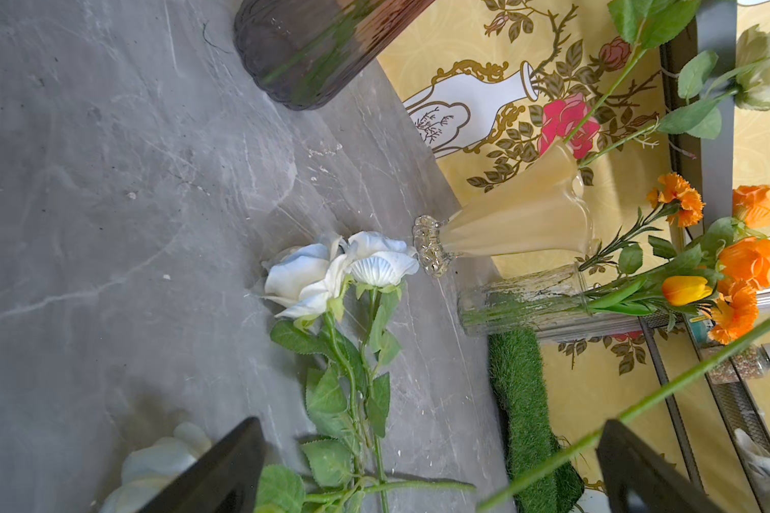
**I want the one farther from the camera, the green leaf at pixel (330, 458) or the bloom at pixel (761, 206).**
bloom

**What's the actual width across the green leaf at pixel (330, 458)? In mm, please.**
34

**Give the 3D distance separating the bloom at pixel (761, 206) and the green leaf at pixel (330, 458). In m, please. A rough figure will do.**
0.62

